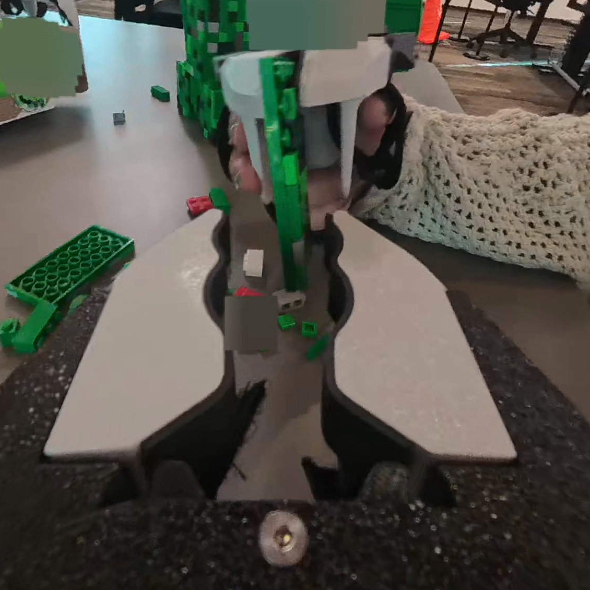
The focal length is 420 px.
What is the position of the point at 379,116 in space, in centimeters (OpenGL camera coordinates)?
(3.6, 7.7, -17.3)

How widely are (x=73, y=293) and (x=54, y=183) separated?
0.13m

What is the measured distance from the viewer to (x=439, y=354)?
0.08 m

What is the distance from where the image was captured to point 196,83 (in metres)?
0.38

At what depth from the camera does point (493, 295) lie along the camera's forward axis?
10.48 inches

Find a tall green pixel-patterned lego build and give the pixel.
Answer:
(208, 48)

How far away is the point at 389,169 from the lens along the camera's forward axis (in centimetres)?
18.9

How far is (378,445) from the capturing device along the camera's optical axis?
2.82 inches

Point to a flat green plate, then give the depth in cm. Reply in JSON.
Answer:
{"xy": [69, 264], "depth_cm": 23.1}

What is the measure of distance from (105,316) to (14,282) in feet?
0.56

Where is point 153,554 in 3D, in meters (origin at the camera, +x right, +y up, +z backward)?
(-0.016, -0.029, -0.051)

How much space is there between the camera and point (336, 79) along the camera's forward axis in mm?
119

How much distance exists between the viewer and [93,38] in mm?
591

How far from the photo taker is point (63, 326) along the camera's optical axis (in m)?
0.08

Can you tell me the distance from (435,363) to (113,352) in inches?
2.34
